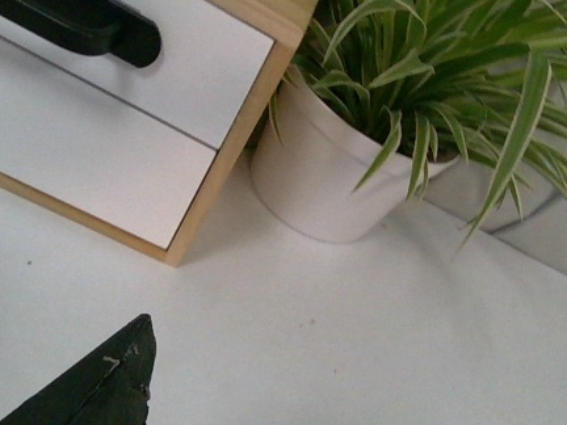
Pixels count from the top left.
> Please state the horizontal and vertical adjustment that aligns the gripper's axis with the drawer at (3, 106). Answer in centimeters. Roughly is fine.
You'd move 20 centimeters left and 4 centimeters down.
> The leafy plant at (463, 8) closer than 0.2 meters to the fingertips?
No.
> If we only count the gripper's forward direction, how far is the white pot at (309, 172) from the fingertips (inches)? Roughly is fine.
13 inches forward.
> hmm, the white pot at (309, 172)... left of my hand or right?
Left, judging by the image.
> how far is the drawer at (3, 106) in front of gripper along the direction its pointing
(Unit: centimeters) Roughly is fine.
23 centimeters.
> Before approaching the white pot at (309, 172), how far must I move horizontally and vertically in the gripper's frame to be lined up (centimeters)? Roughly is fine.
It's 2 centimeters left and 13 centimeters down.
